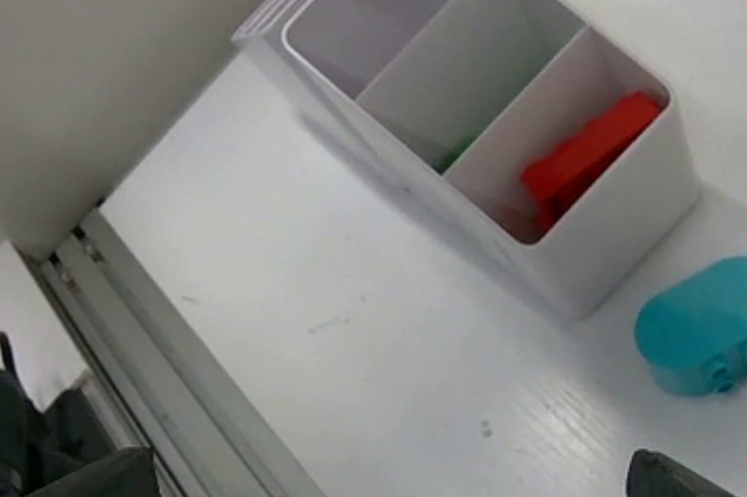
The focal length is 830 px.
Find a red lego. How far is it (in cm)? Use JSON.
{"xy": [559, 177], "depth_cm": 35.6}
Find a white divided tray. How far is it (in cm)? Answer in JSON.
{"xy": [441, 68], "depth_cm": 38.2}
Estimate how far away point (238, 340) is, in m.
0.507
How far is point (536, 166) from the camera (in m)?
0.365
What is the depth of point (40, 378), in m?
0.575
